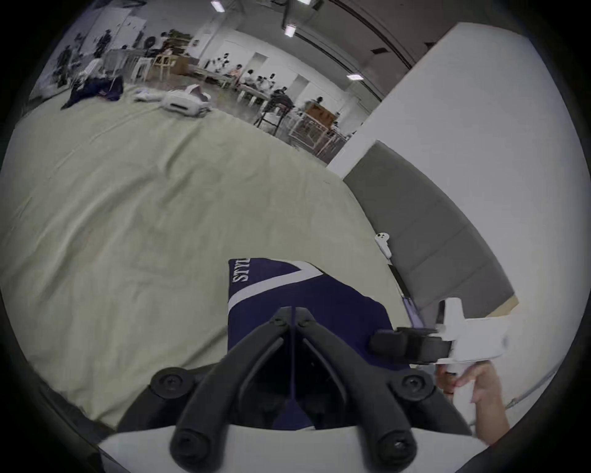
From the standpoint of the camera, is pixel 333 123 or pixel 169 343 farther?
pixel 333 123

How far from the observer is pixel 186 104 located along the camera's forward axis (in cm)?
43.1

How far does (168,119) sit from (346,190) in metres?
0.958

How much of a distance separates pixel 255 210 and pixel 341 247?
26.4cm

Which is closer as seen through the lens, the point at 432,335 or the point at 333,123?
the point at 432,335

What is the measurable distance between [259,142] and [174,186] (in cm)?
52.6

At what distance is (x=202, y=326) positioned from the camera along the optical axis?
0.542 feet

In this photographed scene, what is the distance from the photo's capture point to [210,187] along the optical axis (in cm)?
31.8

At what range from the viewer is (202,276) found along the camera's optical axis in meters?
0.204

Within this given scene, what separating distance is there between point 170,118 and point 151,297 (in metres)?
0.587

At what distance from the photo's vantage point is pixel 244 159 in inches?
19.05

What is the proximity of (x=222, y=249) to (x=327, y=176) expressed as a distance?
83.6 centimetres

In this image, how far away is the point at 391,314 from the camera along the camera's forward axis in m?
0.426

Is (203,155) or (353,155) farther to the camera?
(353,155)

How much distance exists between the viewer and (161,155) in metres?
0.280

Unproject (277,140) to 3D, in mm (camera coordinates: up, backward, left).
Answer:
(533, -868, 100)

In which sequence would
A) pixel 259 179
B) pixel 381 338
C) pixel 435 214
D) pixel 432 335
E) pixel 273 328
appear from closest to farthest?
pixel 273 328
pixel 432 335
pixel 381 338
pixel 259 179
pixel 435 214

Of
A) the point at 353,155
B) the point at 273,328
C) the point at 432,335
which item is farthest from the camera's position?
the point at 353,155

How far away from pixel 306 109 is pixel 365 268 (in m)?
4.261

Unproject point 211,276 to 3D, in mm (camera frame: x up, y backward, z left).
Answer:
(-52, -213, 112)

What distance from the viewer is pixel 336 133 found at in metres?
3.868

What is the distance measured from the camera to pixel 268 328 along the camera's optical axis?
8.6cm

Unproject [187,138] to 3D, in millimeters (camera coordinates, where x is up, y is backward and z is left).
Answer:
(274, -377, 300)
